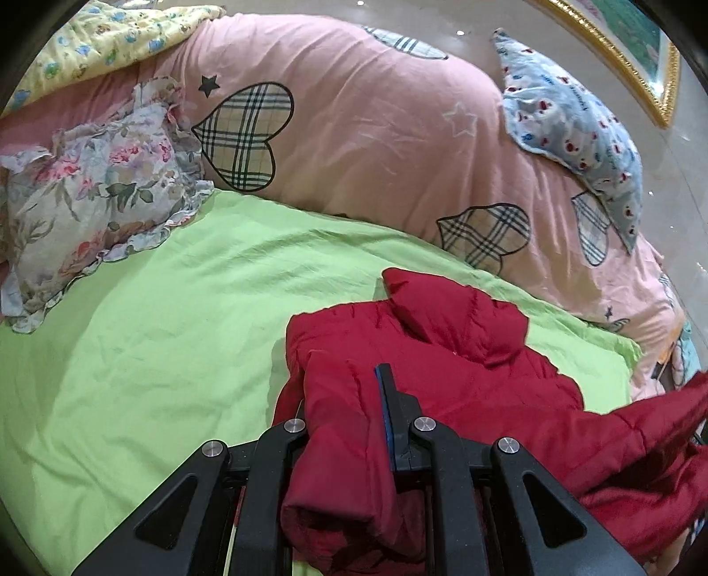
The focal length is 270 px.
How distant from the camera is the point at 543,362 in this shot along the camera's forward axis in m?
0.38

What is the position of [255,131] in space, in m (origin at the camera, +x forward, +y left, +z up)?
(0.371, 0.170, 0.279)

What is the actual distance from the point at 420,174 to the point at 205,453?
1.470 ft

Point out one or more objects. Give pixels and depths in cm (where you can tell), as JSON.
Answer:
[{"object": "red jacket", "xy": [464, 355]}, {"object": "green-sheeted bed", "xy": [177, 336], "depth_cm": 27.7}]

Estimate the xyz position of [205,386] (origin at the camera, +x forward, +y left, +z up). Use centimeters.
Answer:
(25.3, 16.5, -9.4)

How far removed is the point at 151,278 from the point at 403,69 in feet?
1.60

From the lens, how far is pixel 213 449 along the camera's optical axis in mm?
64

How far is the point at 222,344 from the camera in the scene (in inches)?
11.63

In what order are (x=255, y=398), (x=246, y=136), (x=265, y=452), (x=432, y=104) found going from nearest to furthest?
(x=265, y=452)
(x=255, y=398)
(x=432, y=104)
(x=246, y=136)

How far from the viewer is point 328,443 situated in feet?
0.24

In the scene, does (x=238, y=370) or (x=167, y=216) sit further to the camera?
(x=167, y=216)

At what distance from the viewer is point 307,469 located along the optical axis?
0.06 metres

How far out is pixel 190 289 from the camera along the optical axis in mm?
325

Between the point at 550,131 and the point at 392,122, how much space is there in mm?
309

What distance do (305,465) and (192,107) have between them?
0.54 meters

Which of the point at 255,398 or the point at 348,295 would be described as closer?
the point at 255,398

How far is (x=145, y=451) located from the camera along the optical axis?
0.568 feet

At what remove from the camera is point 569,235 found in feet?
1.50
